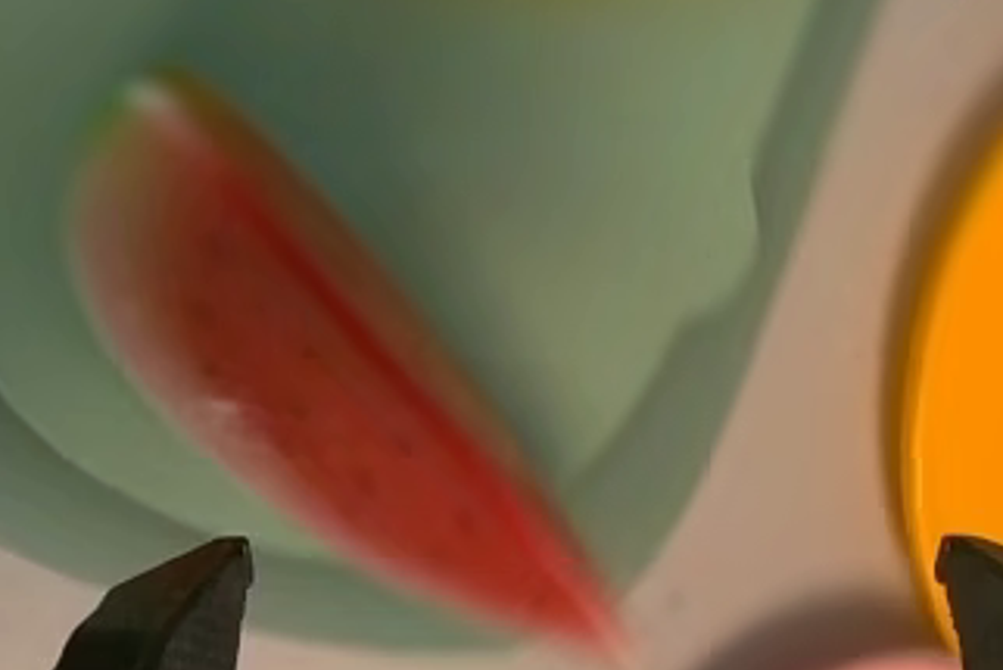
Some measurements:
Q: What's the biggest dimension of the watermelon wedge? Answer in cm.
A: 13.7 centimeters
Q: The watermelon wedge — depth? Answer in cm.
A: 23.3 centimeters
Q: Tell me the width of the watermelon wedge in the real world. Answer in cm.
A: 4.7 centimeters
